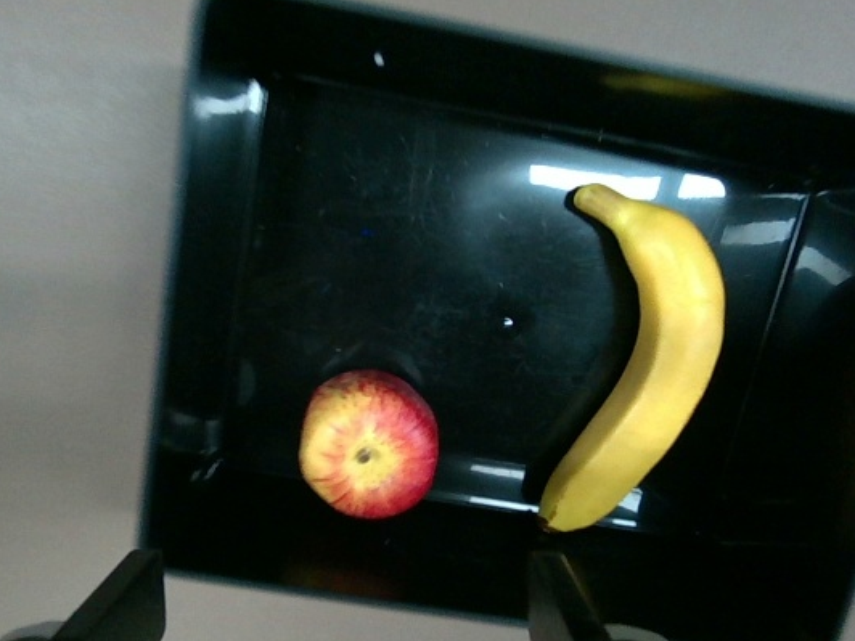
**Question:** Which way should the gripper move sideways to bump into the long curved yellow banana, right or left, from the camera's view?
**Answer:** Right

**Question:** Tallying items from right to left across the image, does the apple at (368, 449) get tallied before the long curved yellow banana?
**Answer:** No

